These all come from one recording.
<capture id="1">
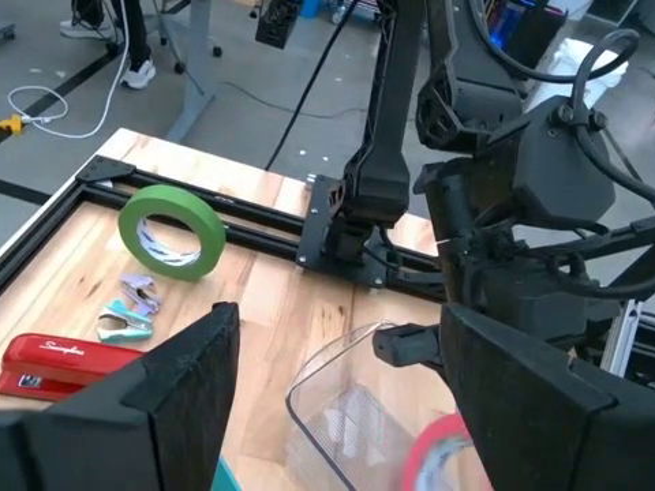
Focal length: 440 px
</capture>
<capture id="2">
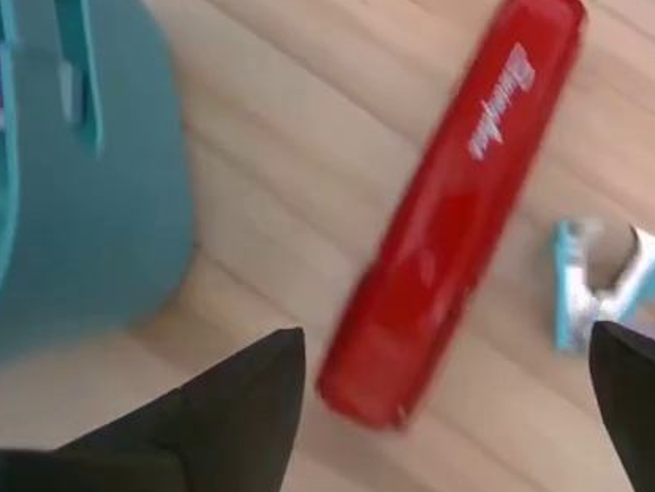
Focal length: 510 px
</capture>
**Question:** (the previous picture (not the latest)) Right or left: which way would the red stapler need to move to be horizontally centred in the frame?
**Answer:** right

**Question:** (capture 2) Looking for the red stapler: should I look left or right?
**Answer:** right

